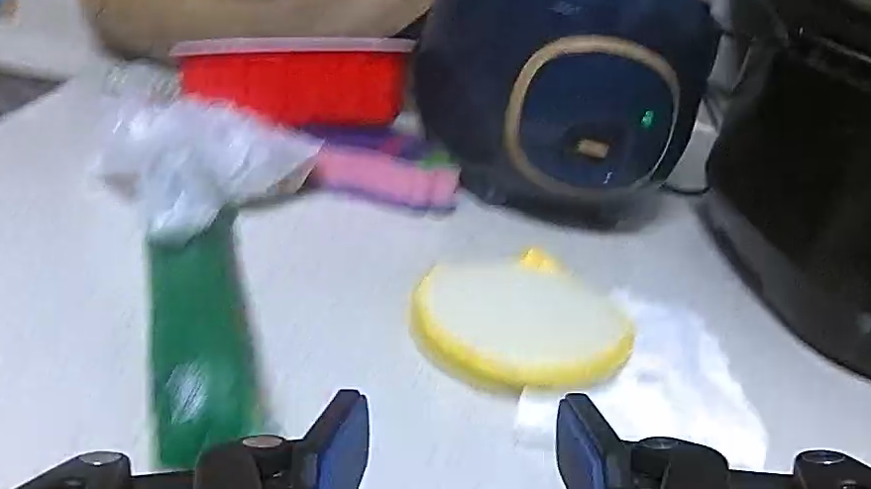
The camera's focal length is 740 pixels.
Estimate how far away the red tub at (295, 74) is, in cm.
51.5
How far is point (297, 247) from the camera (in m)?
0.403
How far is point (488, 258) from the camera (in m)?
0.452
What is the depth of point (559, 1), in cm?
45.0
